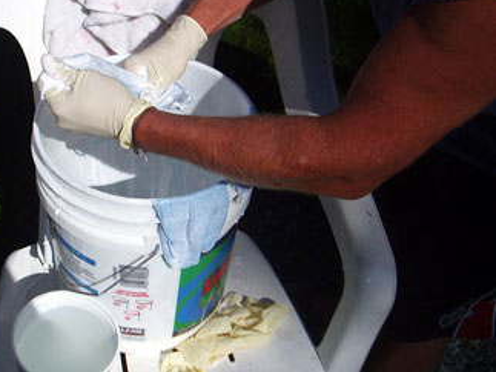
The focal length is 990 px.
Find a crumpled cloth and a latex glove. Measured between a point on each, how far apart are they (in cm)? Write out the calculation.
Crumpled cloth: at (221, 337), depth ≈ 134.9 cm
Latex glove: at (89, 102), depth ≈ 122.9 cm
Difference in the image plane ≈ 35.6 cm
Depth difference = 134.9 - 122.9 = 12.0 cm
Straight-line distance = √(difference in the image plane² + depth difference²) = √(35.6² + 12.0²) = 37.6 cm
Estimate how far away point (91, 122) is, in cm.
123.5
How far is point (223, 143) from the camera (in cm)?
116.8
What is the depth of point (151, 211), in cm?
115.4
